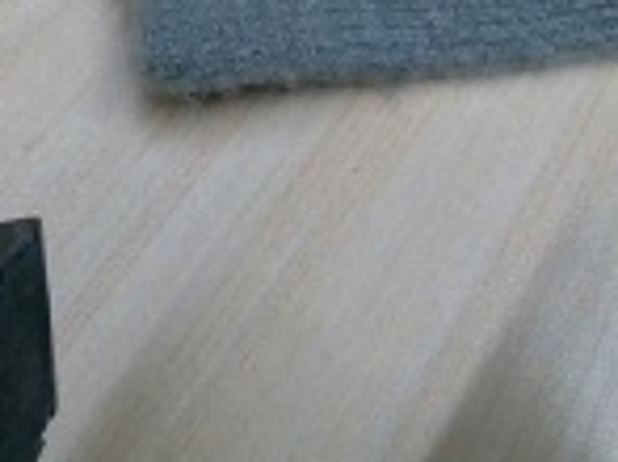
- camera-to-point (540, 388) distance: 0.126 m.
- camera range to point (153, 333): 0.124 m.
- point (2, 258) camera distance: 0.079 m.
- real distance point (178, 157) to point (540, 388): 0.061 m.
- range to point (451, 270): 0.131 m.
